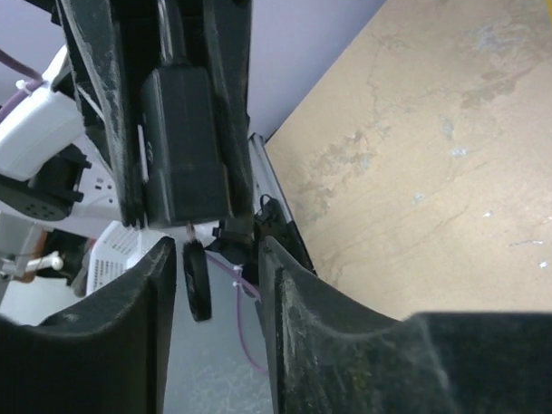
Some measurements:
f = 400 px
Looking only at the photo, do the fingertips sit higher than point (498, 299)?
yes
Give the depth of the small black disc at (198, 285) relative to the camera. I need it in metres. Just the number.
0.127
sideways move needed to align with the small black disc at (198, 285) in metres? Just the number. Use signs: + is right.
-0.006
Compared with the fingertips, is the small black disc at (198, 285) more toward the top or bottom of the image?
bottom
